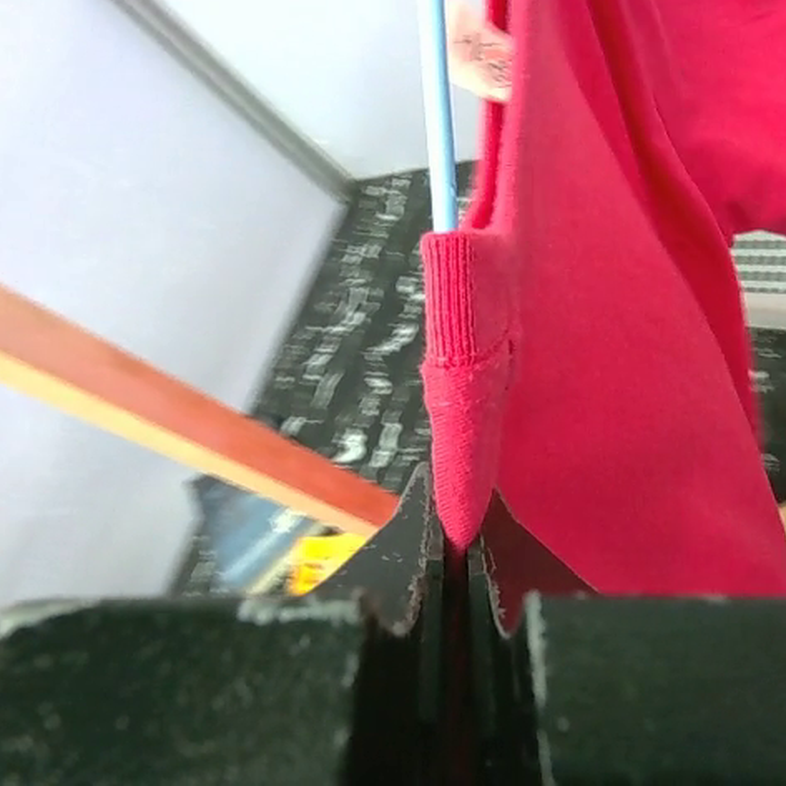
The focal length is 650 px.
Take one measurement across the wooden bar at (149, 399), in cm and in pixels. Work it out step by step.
Physical span ≈ 2.6 cm
Edge pixels: (128, 438), (163, 374)
Span in the image = √((163 - 128)² + (438 - 374)²) = 73 px
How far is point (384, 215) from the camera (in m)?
0.94
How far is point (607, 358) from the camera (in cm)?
16.8
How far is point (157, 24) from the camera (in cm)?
77.4
